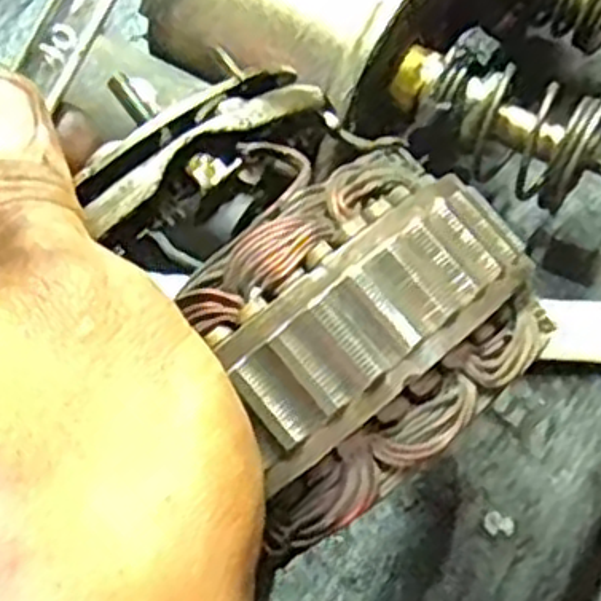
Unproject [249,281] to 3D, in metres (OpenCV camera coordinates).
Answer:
(-0.010, -0.004, 0.182)

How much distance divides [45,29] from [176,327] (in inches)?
3.30

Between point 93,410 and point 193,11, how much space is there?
0.599ft

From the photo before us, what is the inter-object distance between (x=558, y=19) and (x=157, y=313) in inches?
8.79

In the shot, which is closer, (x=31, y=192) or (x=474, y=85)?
(x=31, y=192)

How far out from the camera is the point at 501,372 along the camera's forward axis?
188 millimetres

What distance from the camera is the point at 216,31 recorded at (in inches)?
11.45

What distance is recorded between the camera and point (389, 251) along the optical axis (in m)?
0.182

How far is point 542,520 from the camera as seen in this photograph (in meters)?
0.268

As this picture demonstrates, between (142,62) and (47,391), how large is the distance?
17.0 cm

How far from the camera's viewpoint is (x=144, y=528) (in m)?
0.138

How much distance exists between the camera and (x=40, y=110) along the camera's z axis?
0.619 feet

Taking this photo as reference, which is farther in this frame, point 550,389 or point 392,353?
point 550,389

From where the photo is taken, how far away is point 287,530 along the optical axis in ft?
0.593

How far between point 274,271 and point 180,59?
143 millimetres

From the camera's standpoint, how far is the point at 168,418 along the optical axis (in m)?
0.147

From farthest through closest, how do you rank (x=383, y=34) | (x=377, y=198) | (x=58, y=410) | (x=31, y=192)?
(x=383, y=34)
(x=377, y=198)
(x=31, y=192)
(x=58, y=410)

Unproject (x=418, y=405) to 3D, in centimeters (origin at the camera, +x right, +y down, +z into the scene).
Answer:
(2.1, 1.9, 18.0)

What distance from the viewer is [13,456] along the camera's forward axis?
137 mm

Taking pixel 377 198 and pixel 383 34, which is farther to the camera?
pixel 383 34

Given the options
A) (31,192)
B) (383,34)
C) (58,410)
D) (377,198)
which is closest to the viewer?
(58,410)

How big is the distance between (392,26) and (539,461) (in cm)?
13.0

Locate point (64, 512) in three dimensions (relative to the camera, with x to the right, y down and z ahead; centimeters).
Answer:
(-3.4, 3.1, 13.5)
